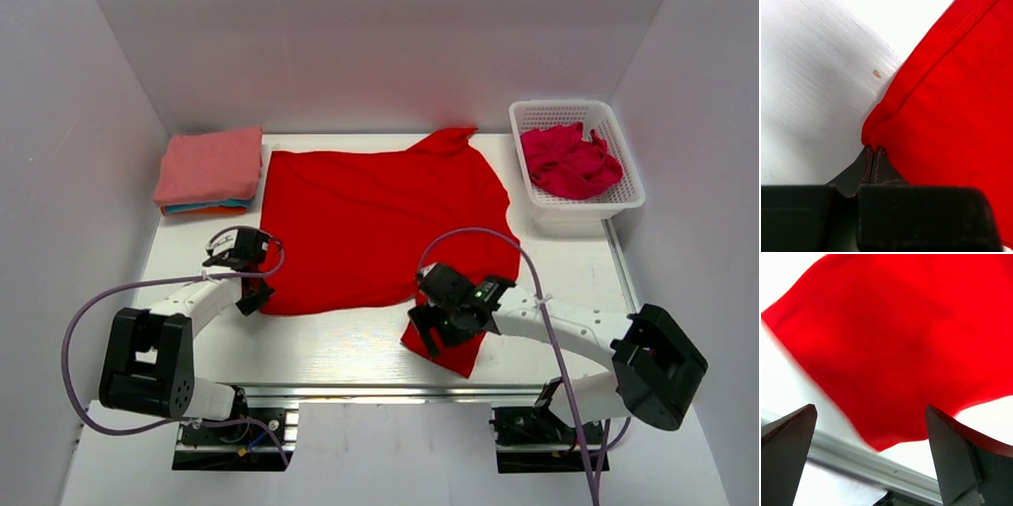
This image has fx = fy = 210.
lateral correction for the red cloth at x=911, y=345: right
